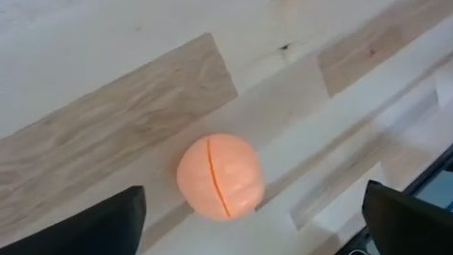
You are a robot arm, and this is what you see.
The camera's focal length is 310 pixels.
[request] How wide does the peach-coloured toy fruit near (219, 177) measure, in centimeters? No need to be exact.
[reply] Just about 5 cm.
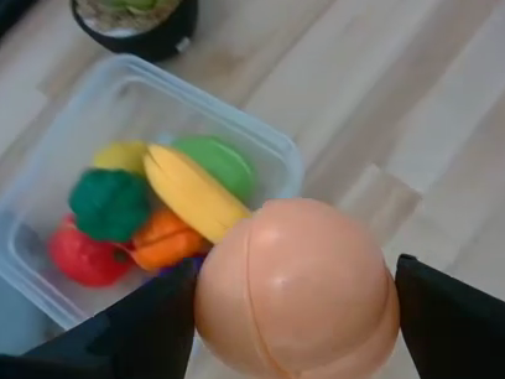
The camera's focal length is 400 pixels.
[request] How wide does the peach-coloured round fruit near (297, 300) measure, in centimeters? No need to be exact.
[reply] Just about 5 cm.
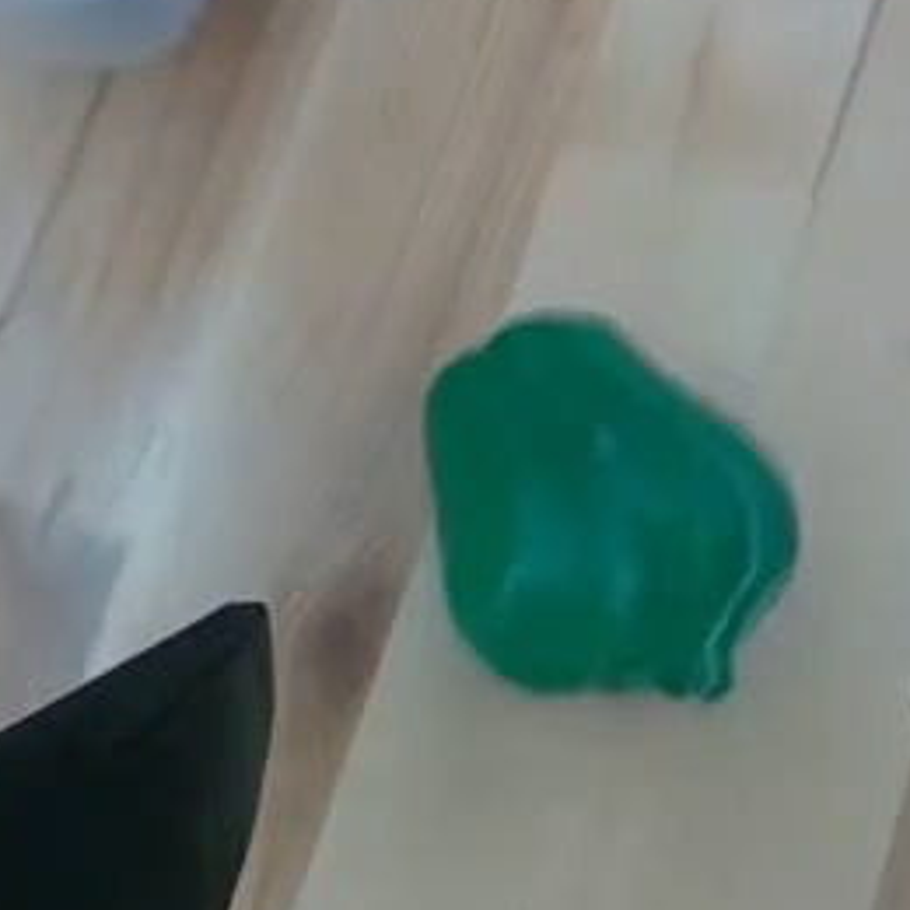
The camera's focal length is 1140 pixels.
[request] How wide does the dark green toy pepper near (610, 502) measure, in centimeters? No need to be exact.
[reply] Just about 5 cm.
